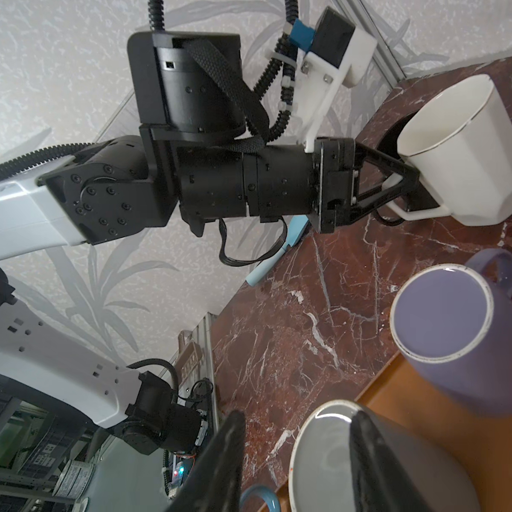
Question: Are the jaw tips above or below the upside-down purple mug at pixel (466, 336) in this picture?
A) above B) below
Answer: B)

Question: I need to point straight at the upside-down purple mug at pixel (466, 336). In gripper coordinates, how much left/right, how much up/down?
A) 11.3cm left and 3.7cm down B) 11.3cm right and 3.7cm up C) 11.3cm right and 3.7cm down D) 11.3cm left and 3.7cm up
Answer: C)

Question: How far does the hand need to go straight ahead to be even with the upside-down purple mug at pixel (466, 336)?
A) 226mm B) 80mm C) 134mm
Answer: B)

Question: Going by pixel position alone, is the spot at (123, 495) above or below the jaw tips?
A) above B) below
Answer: B)

